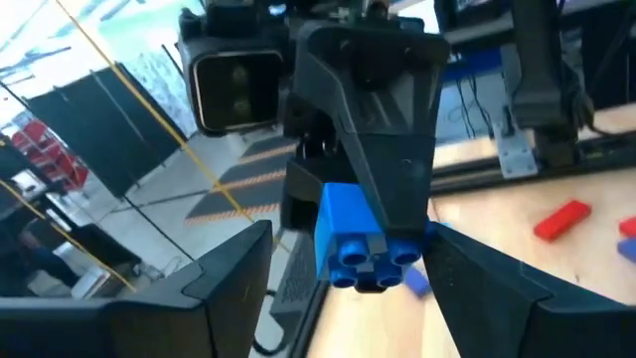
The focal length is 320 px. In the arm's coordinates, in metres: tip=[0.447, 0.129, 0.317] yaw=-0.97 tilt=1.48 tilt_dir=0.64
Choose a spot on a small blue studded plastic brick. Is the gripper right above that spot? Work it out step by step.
Small blue studded plastic brick: at (361, 255)
Where the gripper would land: (350, 238)
Gap right in the image ≈ 0.004 m
Gap up in the image ≈ -0.016 m
Image right, in the arm's axes = (cos(yaw), sin(yaw)) = (cos(-0.97), sin(-0.97)) = (0.565, -0.825)
Image up, in the arm's axes = (-sin(yaw), cos(yaw)) = (0.825, 0.565)
Move = gap right × image right + gap up × image up = 0.004 × (0.565, -0.825) + (-0.016) × (0.825, 0.565) = (-0.011, -0.012) m
New position = tip + move = (0.447, 0.129) + (-0.011, -0.012) = (0.436, 0.117) m
Distance to move = √((-0.011)² + (-0.012)²) = 0.016 m
Lined up (within 0.02 m)? 0.016 < 0.02, so yes
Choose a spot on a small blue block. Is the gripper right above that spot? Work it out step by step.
Small blue block: at (415, 281)
Where the gripper would land: (350, 238)
Gap right in the image ≈ 0.000 m
Gap up in the image ≈ 0.256 m (measured in the arm's xy plane; from this camera angle, the point appears below the landing spot)
Image right, in the arm's axes = (cos(yaw), sin(yaw)) = (cos(-0.97), sin(-0.97)) = (0.565, -0.825)
Image up, in the arm's axes = (-sin(yaw), cos(yaw)) = (0.825, 0.565)
Move = gap right × image right + gap up × image up = 0.000 × (0.565, -0.825) + 0.256 × (0.825, 0.565) = (0.211, 0.145) m
New position = tip + move = (0.447, 0.129) + (0.211, 0.145) = (0.658, 0.274) m
Distance to move = √(0.211² + 0.145²) = 0.256 m
Lined up (within 0.02 m)? 0.256 ≥ 0.02, so no
